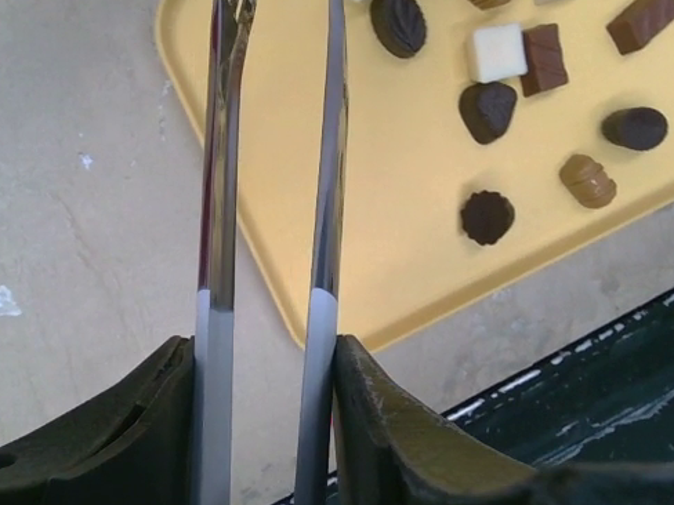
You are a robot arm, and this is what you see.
The dark chocolate at pixel [489, 97] has a width of 2.7 centimetres.
The distance of the dark chocolate at pixel [489, 97] from the tray at pixel [416, 269] is about 10.2 centimetres.
The tray at pixel [416, 269] lies at roughly 34.1 centimetres from the camera.
